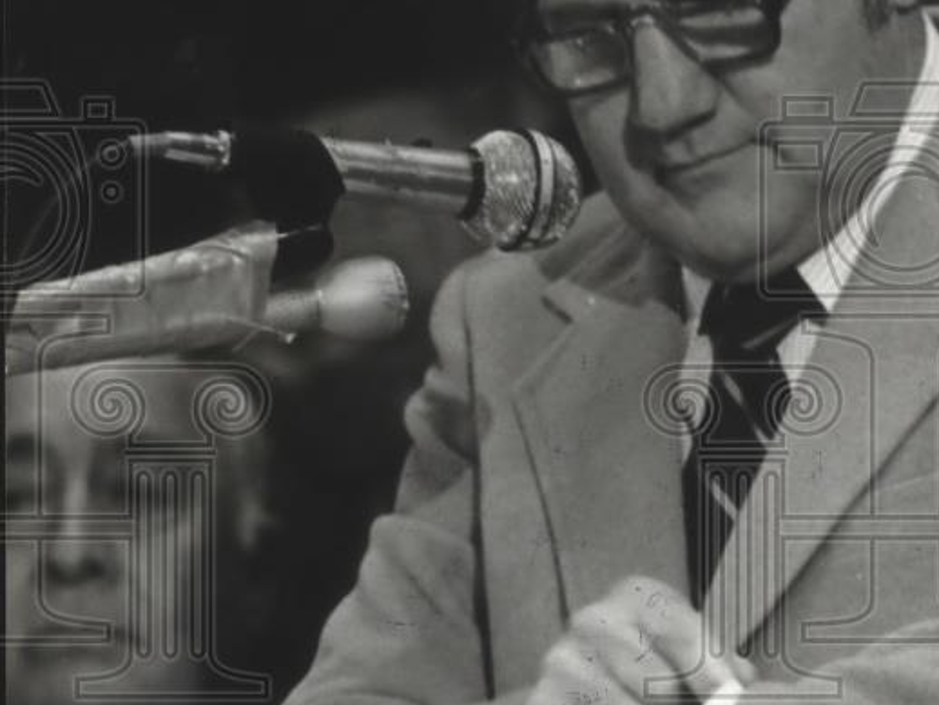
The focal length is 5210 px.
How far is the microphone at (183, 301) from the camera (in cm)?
427.0
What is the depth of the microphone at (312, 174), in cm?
434.8
